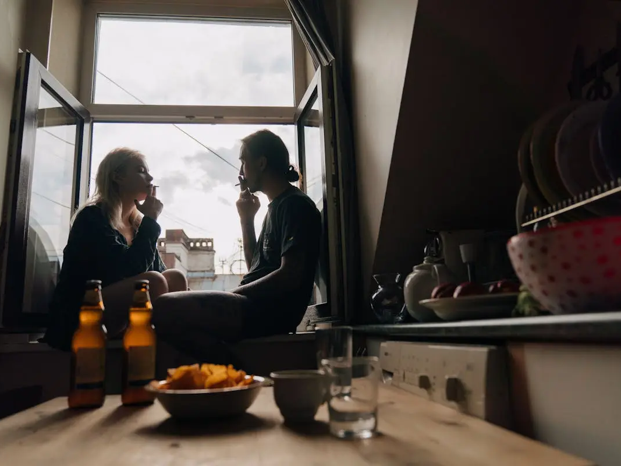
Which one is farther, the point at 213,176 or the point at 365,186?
the point at 213,176

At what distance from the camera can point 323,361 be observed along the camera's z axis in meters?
0.72

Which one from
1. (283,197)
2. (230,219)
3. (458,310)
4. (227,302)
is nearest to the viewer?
(458,310)

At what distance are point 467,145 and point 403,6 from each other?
464 mm

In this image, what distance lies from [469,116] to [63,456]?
4.53 ft

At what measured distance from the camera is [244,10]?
285 centimetres

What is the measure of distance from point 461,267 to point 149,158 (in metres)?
1.80

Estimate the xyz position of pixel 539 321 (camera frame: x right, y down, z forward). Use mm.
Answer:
(291, 112, 640)

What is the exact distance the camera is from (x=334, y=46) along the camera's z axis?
7.37ft

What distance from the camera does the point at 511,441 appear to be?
1.83 ft

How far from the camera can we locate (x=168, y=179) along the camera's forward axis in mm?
2717

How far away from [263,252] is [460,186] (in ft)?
2.69

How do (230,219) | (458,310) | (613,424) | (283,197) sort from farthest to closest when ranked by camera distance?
(230,219) → (283,197) → (458,310) → (613,424)

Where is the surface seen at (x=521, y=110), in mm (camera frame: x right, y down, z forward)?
(635, -368, 1519)

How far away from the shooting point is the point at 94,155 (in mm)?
2704

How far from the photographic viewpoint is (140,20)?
2.84 metres

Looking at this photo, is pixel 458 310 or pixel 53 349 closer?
pixel 458 310

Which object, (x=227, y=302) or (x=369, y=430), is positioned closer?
(x=369, y=430)

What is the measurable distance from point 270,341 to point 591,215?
1.34 m

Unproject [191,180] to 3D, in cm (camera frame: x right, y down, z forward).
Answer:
(-65, -28, 274)

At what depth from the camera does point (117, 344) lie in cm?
192

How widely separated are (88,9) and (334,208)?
1889 mm

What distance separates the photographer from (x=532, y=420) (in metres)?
0.71
